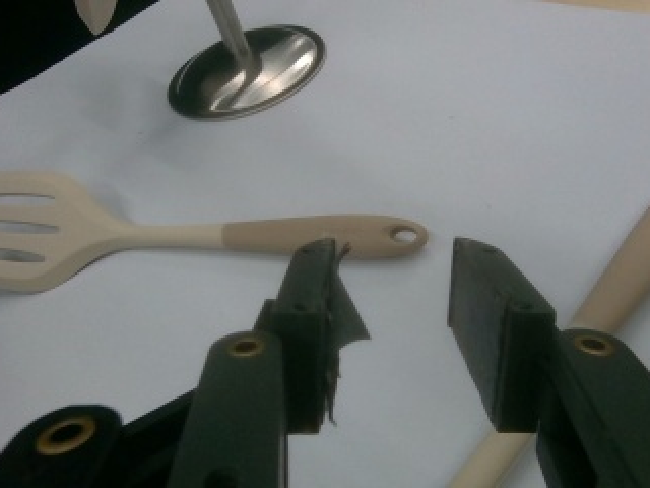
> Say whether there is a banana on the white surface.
No, there is no banana on the white surface.
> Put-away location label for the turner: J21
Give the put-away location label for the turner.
Location J21
> how far is it the point at pixel <634, 253> to pixel <600, 151>
In cm, please.
8.8 centimetres
> Which sits further from the lens, pixel <139, 446> or pixel <498, 70>?
Pixel <498, 70>
> Relative to the camera, is the point at pixel <634, 253> nearer than pixel <368, 228>?
Yes
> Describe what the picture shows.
A dark two-fingered gripper reaches over a white surface holding a beige slotted turner, another beige-handled item and a metal object with a shiny round base.
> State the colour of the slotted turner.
The slotted turner is beige.
